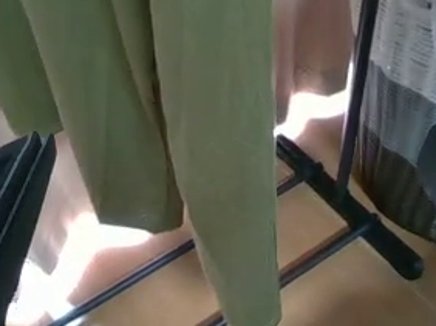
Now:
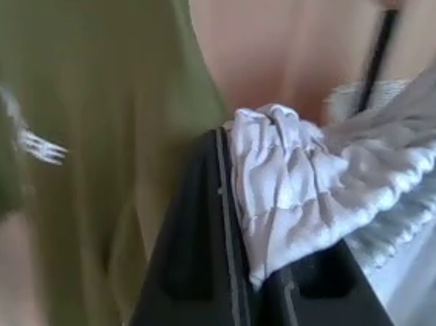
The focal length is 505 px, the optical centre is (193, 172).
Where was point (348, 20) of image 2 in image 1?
out of view
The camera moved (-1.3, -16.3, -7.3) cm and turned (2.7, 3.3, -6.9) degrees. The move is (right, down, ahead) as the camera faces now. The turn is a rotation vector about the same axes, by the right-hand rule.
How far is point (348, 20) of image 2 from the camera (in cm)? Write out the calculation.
In image 1: out of view, so can't triangulate
Depth by eye ≈ 82.4 cm
